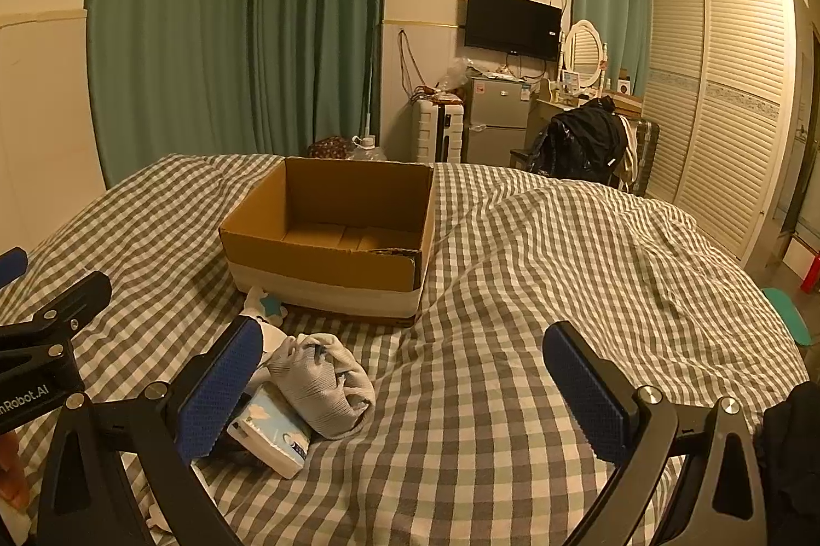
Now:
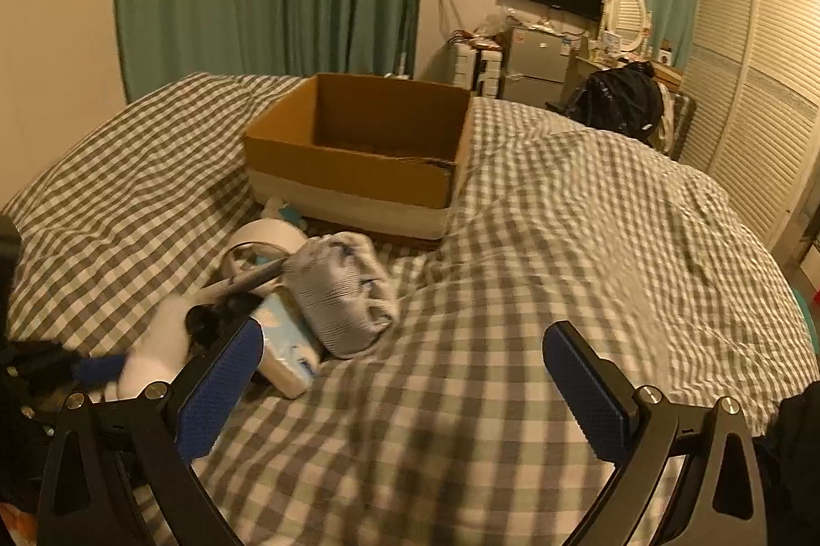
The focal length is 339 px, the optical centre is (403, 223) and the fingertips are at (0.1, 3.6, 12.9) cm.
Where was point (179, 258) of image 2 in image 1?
[172, 350]
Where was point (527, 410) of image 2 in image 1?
[497, 475]
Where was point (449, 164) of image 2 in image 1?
[414, 252]
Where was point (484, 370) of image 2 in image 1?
[457, 445]
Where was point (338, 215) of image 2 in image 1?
[315, 301]
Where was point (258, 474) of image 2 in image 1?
[274, 543]
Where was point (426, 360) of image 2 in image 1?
[407, 439]
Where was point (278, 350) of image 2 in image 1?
[270, 439]
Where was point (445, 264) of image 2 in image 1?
[419, 342]
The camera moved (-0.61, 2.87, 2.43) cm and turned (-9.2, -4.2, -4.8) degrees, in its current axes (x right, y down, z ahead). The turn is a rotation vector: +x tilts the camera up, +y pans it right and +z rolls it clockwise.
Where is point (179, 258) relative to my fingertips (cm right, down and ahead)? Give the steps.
Match in image 1: (172, 350)
Lens distortion: too large to triangulate
Depth ≈ 25.7 cm
Right of the camera ≈ -20.3 cm
Down from the camera ≈ 3.2 cm
From the fingertips = (right, down, depth) − fingertips = (-20.3, 3.2, 25.7) − (0.1, 3.6, 12.9) = (-20.4, -0.4, 12.8) cm
Would the fingertips close on that exact spot? no
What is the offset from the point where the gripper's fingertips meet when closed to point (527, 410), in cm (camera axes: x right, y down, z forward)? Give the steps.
Match in image 1: (497, 475)
Lens distortion: too large to triangulate
Depth ≈ 12.1 cm
Right of the camera ≈ 5.2 cm
Down from the camera ≈ 8.0 cm
From the fingertips = (right, down, depth) − fingertips = (5.2, 8.0, 12.1) − (0.1, 3.6, 12.9) = (5.1, 4.4, -0.8) cm
Would the fingertips close on that exact spot? no
